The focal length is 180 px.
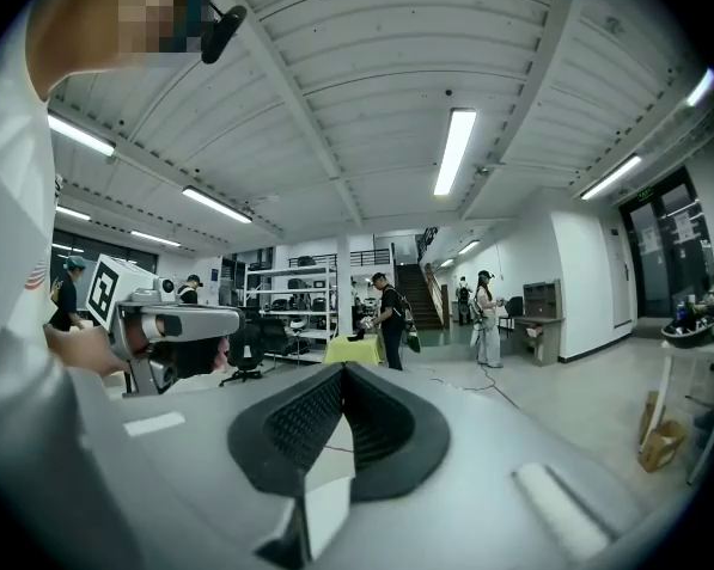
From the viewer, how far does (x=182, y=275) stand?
4633 millimetres

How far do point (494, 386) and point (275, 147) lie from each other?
406.4cm

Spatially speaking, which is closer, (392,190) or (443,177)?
(443,177)

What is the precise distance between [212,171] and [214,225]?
2056 mm

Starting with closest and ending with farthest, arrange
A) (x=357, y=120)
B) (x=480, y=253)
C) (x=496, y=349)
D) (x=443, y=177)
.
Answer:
(x=357, y=120) < (x=443, y=177) < (x=496, y=349) < (x=480, y=253)

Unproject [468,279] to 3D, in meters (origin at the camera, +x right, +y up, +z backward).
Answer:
(3.749, 0.171, -5.589)

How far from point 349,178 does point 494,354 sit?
3.533 metres

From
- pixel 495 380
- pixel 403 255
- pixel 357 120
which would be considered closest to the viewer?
pixel 357 120

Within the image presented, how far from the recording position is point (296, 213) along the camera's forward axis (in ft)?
10.926

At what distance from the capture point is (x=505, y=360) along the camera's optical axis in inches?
105.40

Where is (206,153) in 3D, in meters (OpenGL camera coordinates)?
(-1.829, 1.593, -1.462)

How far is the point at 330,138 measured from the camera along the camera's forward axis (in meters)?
1.642

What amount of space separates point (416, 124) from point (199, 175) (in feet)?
9.564

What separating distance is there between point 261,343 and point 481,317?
353.7 cm

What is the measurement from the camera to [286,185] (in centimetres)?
242.6

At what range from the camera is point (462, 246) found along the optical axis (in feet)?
16.363

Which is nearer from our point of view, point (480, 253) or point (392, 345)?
point (392, 345)

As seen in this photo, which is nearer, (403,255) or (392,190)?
(392,190)

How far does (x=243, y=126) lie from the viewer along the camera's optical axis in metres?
1.266

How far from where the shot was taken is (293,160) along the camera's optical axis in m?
1.923

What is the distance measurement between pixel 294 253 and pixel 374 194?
14.650ft

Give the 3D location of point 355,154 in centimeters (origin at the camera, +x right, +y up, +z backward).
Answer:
(0.0, 161.4, -193.0)

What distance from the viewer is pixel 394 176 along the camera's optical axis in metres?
2.373
